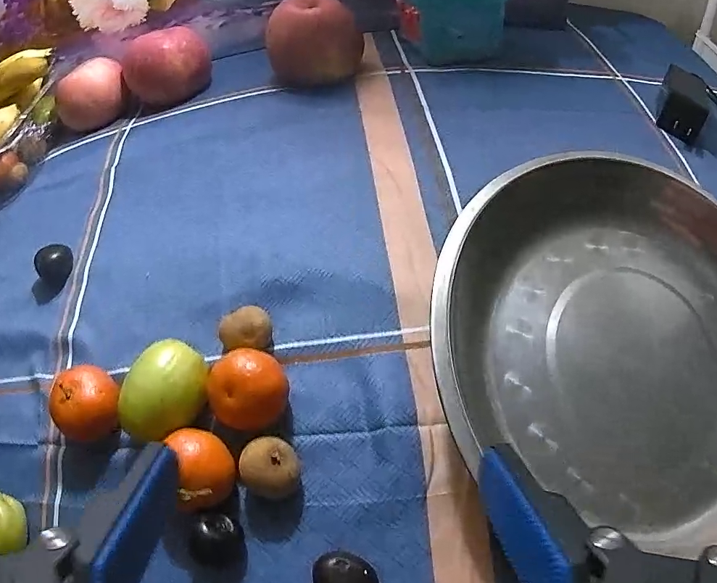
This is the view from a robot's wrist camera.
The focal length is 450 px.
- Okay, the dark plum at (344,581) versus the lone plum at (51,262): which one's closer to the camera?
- The dark plum
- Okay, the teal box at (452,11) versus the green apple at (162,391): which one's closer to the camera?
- The green apple
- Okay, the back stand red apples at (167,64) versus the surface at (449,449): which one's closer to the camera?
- The surface at (449,449)
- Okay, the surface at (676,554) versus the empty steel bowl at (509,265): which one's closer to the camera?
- The surface at (676,554)
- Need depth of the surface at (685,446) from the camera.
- 17.1 cm
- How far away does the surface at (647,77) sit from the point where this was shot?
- 32.8 cm
